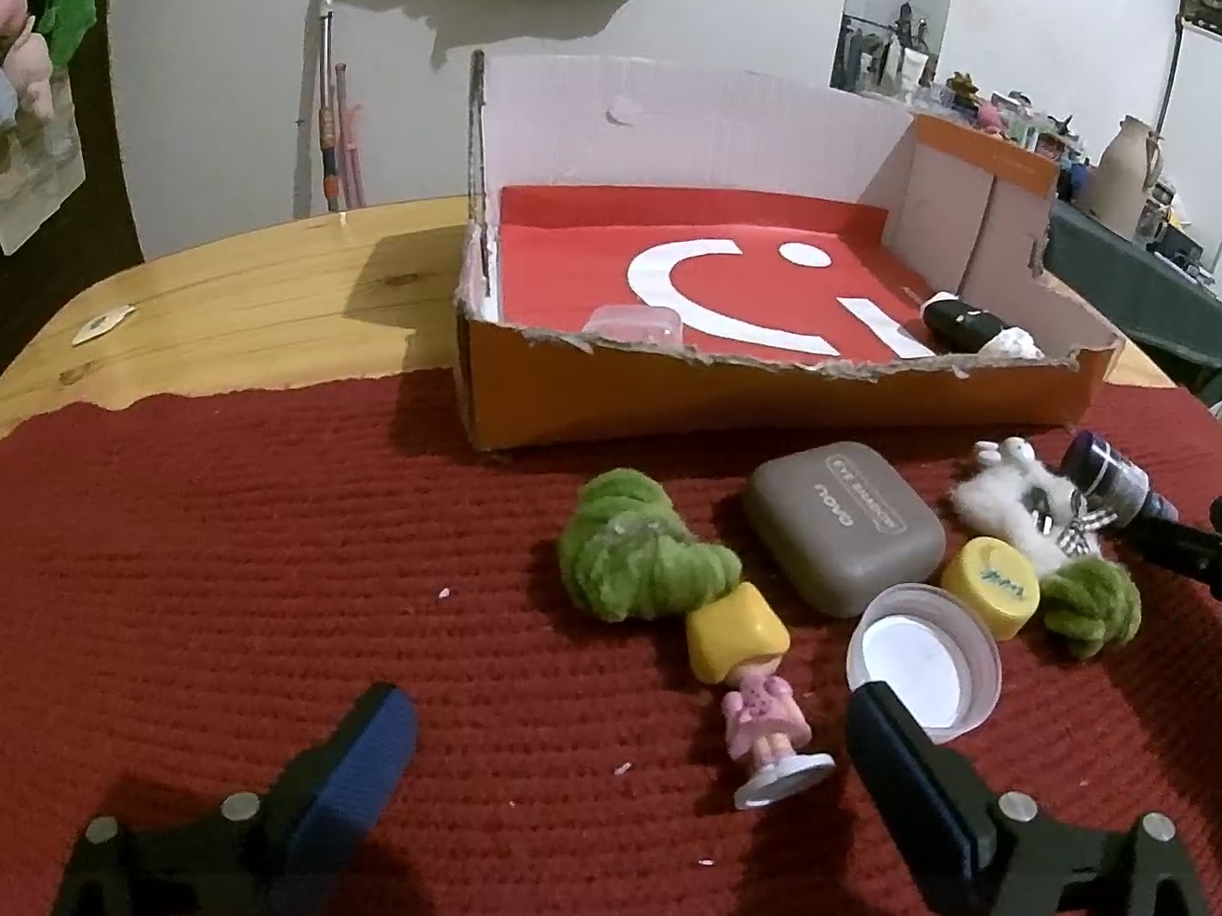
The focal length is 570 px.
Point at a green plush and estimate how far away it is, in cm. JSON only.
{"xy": [638, 550], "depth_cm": 12.3}
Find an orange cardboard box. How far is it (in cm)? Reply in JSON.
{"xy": [777, 404], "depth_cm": 16.2}
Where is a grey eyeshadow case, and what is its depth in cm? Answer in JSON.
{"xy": [843, 525], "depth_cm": 13.9}
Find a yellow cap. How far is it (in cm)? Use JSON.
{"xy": [990, 586], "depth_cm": 13.6}
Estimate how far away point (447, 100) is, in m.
0.937
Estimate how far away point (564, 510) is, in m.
0.160
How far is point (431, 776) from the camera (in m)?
0.108
